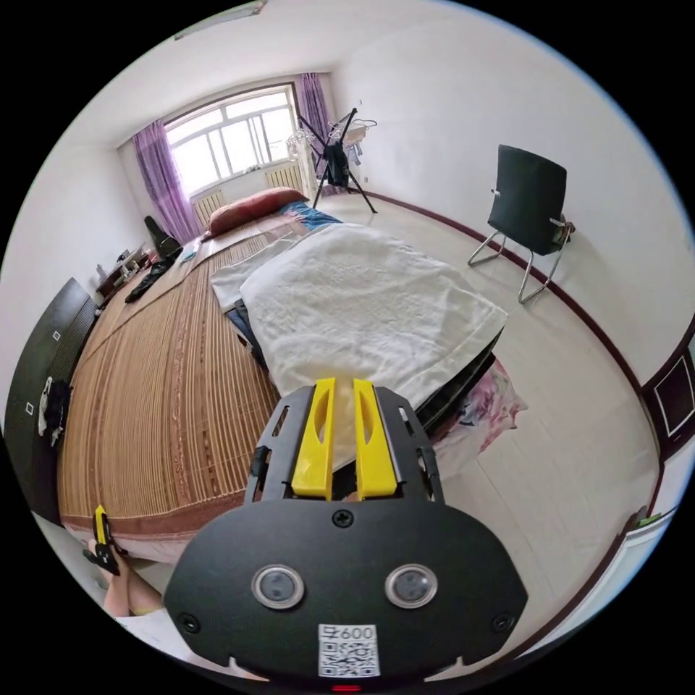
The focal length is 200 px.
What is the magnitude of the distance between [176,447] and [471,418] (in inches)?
23.95

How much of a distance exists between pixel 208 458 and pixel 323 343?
33.7cm

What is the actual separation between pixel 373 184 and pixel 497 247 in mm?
2640

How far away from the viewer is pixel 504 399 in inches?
12.41

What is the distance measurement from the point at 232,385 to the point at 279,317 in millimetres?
253

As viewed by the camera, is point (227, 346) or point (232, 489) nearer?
point (232, 489)

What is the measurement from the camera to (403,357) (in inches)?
8.21

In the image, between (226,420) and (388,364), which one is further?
(226,420)

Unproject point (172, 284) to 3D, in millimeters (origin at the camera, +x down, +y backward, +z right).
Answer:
(-422, -873, -1004)

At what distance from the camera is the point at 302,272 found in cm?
30.6

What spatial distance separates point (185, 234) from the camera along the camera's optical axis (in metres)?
3.047

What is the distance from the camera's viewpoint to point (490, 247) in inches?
66.50

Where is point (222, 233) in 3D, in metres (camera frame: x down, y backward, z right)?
(-0.886, -1.143, -0.891)

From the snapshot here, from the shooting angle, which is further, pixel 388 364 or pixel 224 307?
pixel 224 307

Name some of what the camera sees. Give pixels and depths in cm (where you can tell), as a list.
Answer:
- drying rack [363, 194]
- black chair [528, 199]
- white short sleeve [369, 304]: 26.0 cm
- red pillow [249, 207]: 115.5 cm

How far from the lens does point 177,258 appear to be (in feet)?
3.868

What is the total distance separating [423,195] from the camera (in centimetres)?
215.9

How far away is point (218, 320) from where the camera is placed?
0.566 metres
